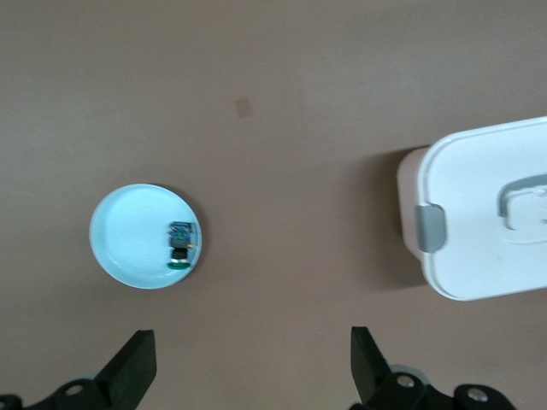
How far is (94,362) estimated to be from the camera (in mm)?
619

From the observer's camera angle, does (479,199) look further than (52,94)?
No

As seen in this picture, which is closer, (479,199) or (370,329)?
(479,199)

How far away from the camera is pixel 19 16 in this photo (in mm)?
515

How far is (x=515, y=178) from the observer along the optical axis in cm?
44.4

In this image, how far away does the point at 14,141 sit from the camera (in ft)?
1.792

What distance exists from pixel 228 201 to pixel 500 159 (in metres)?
0.411

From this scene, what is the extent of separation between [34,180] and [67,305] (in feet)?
0.753

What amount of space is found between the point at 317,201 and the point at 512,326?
0.468m

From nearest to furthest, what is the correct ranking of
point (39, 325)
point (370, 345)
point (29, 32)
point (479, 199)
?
point (370, 345) → point (479, 199) → point (29, 32) → point (39, 325)

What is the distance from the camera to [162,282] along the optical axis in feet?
1.915

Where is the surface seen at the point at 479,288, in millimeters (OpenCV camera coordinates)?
(293, 115, 473)

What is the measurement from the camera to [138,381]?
0.430 ft

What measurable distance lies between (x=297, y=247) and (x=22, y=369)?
560mm

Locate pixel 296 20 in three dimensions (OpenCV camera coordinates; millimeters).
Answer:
(32, -306, 535)

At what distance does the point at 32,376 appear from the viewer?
2.026 feet

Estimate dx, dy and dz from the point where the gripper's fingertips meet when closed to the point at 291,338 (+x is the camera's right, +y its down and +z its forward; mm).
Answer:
(40, 186, 465)

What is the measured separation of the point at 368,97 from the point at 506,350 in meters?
0.569

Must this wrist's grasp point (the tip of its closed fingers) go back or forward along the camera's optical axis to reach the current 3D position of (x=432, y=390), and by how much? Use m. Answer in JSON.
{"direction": "back", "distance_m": 0.059}

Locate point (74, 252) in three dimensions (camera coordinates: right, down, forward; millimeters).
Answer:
(-357, 77, 582)

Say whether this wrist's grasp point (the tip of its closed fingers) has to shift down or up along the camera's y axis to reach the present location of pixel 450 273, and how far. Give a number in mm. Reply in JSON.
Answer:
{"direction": "down", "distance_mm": 30}

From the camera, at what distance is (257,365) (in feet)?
2.087

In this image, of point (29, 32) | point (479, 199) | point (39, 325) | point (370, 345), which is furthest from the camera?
point (39, 325)

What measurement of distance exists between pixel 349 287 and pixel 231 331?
236 mm

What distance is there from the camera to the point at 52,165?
0.555m

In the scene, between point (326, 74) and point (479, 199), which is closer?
point (479, 199)

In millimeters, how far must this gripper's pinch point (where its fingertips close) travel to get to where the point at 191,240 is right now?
428
